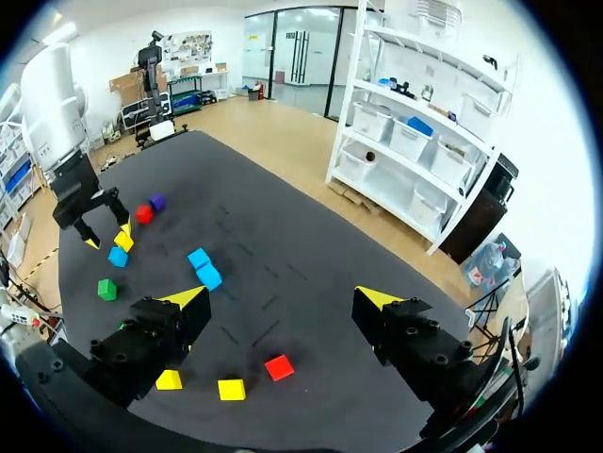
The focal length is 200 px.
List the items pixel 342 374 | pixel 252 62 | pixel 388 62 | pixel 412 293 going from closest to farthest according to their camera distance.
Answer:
1. pixel 342 374
2. pixel 412 293
3. pixel 388 62
4. pixel 252 62

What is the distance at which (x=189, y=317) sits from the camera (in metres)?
0.075

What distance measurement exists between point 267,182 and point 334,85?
314.6cm

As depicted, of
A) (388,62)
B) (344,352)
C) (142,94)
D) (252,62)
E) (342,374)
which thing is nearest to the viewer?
(342,374)

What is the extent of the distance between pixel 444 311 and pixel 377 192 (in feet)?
4.416

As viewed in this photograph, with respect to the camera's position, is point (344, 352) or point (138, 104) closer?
point (344, 352)

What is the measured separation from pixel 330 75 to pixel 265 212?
3.304 meters

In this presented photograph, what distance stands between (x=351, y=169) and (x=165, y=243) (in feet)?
4.906

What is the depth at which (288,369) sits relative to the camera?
0.689 feet

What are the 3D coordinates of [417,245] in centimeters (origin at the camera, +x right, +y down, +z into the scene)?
(105.1, 20.9, 137.2)

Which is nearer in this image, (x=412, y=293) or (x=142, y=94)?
(x=412, y=293)

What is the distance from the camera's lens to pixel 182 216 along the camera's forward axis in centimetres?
41.3

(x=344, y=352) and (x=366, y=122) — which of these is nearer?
(x=344, y=352)

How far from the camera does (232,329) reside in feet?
0.872

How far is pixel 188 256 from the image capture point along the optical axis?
313mm

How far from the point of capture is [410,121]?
3.732ft

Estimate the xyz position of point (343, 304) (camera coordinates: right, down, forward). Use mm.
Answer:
(94, 145, 313)

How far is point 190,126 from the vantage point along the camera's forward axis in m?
2.547

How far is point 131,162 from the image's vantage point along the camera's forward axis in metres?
0.559

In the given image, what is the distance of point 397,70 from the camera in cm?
113.8

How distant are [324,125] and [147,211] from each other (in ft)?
10.142

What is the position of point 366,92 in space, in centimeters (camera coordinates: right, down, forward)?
(69.0, -112.5, 140.3)

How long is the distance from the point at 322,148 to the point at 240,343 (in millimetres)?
2346
